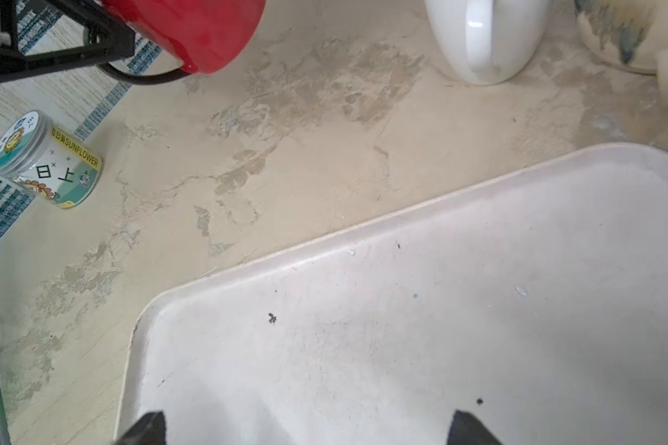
Q1. If someone wants the gripper to touch the white mug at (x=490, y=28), which way, left or right, should they move it in the camera's view?
A1. right

Q2. Should a person facing the camera turn left to look at the white mug?
A2. yes

